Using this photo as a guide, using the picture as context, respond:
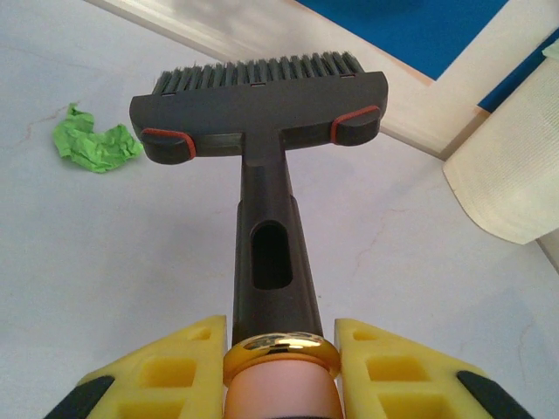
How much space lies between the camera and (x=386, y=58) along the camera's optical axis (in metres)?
0.63

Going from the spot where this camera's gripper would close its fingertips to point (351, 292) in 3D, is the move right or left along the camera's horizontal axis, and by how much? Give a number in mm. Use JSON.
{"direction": "right", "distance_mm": 79}

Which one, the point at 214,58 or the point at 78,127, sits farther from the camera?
the point at 214,58

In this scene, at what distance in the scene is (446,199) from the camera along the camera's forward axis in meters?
0.66

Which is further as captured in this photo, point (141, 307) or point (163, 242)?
point (163, 242)

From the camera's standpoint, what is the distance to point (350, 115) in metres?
0.17

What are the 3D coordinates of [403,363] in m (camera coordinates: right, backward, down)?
(0.025, -0.070, 0.032)

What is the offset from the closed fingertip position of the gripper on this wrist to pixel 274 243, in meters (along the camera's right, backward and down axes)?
(-0.003, -0.018, -0.024)

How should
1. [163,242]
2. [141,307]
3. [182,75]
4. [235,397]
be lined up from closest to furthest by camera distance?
[235,397] → [182,75] → [141,307] → [163,242]

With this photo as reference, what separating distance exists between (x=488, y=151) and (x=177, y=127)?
64.4 cm

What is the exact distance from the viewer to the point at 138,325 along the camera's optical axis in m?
0.26

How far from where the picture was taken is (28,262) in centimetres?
24.8

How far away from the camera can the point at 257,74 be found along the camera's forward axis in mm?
212

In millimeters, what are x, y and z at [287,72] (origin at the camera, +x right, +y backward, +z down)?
(5, -207, -82)

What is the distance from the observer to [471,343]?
1.415 ft

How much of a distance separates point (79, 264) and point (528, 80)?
0.74 metres

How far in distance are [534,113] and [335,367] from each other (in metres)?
0.67

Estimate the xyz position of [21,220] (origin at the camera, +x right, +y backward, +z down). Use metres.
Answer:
(-0.200, -0.263, 0.009)

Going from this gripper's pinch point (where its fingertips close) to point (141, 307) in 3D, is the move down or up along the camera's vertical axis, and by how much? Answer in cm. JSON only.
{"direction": "down", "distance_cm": 4.2}

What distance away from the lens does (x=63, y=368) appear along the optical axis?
0.22 meters

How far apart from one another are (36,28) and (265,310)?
1.614 feet

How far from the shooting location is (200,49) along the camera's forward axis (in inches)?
22.56

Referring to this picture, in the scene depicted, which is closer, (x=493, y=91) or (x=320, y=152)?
(x=320, y=152)

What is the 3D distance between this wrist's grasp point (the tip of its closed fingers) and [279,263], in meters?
0.02

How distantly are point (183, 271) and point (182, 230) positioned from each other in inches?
1.71

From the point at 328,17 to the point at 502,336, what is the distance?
0.56 m

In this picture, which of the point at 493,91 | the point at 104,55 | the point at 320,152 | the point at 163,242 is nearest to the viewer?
the point at 163,242
